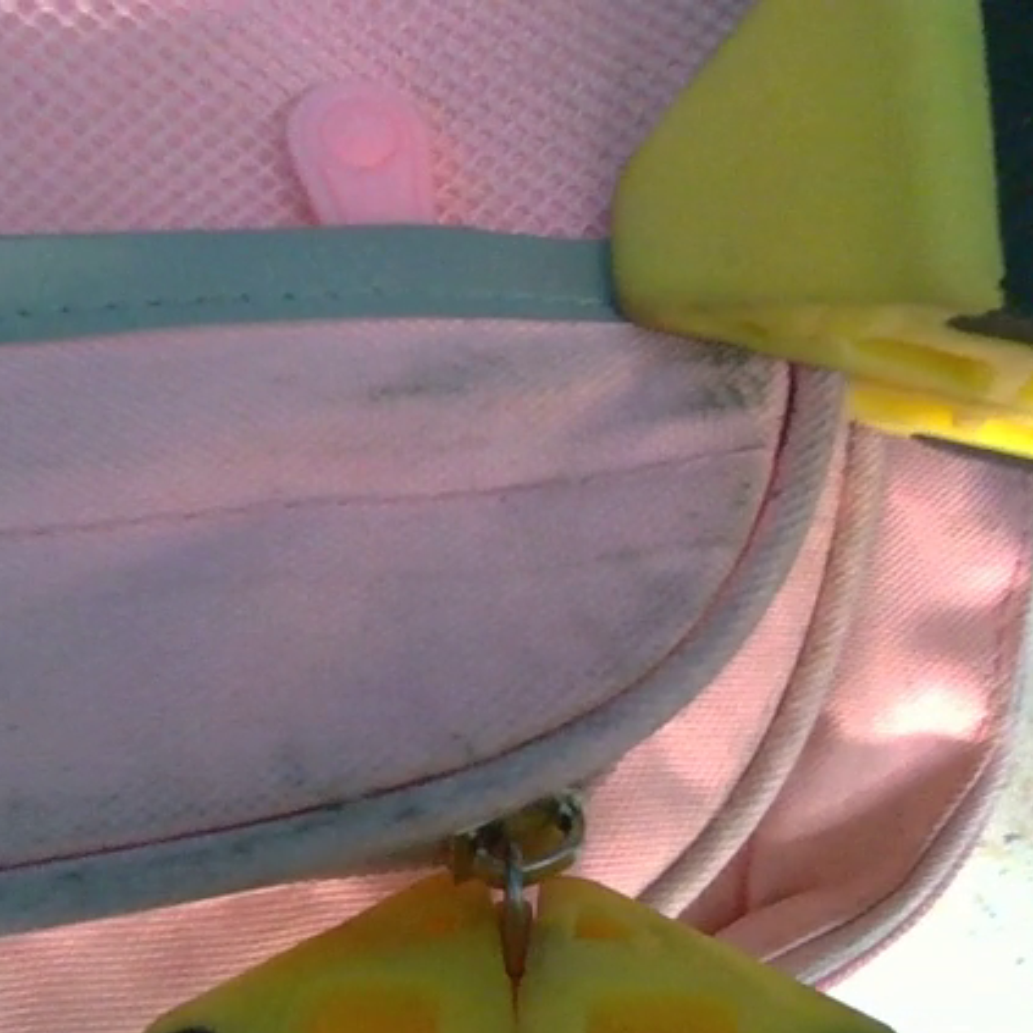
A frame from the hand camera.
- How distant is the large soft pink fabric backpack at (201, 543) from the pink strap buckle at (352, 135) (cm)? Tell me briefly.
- Estimated: 4.4 cm.
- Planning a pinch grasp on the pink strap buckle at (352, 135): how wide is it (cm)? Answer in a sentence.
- It's about 1.4 cm across.
